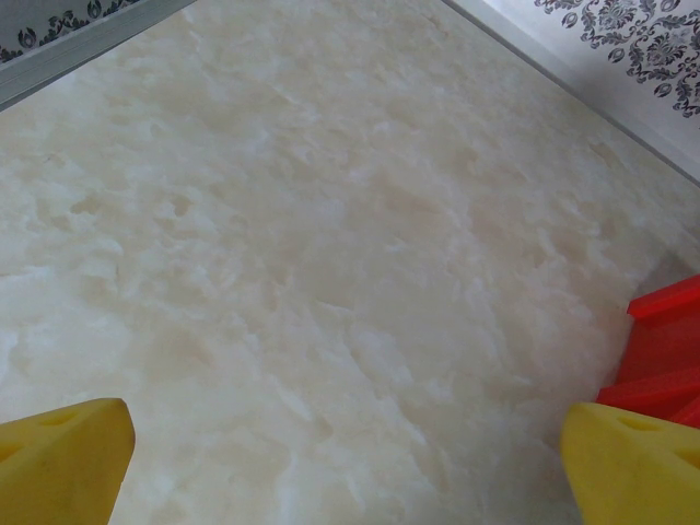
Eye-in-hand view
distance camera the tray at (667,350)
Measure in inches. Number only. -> 10.8
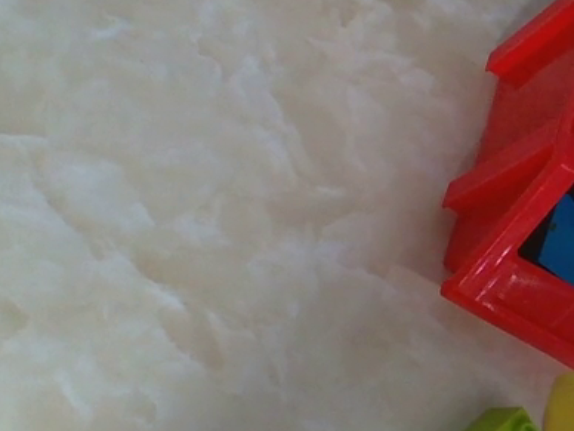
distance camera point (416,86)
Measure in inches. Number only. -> 11.7
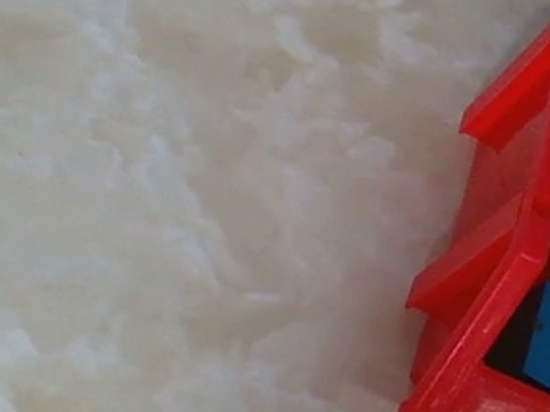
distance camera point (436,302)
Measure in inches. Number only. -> 10.7
